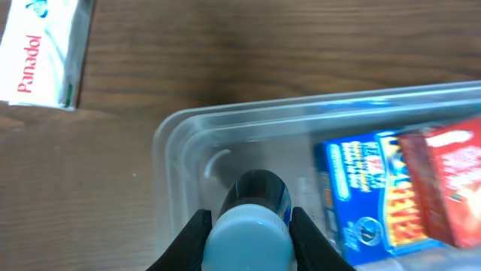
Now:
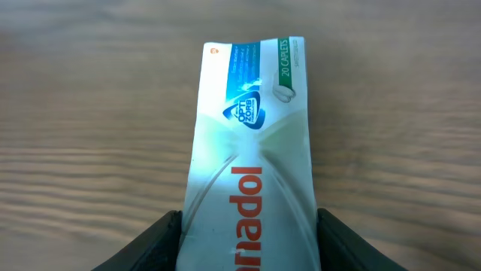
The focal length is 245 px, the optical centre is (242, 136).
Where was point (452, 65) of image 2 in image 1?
out of view
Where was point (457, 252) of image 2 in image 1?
[197, 93]
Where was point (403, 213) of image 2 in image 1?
[164, 72]
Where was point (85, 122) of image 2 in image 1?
out of view
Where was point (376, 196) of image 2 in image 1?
[145, 63]
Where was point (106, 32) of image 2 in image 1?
out of view
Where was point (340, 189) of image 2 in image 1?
[117, 61]
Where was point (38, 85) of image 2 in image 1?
out of view
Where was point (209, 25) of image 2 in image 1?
out of view
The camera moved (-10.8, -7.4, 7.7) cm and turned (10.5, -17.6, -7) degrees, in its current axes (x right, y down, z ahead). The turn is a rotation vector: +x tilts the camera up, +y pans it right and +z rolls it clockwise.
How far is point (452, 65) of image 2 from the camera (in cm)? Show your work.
In image 1: out of view, so can't triangulate
Depth by eye ~ 19.7 cm
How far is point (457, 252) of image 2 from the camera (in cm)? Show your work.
In image 1: (197, 93)
Lens distortion: small
Corrected for the turn = (197, 93) rotated by (-10.5, 17.6, 7) degrees = (276, 138)
Disparity in x = 276 - 457 = -181 px
Pixels from centre = 276 - 242 = 34 px
Depth = (focal length * move right - pixels from centre * move ahead) / disparity = (245 * (-10.8) - 34 * 7.7) / (-181) = (-2646 - 261.8) / (-181) = -2907.8 / (-181) = 16.1 cm
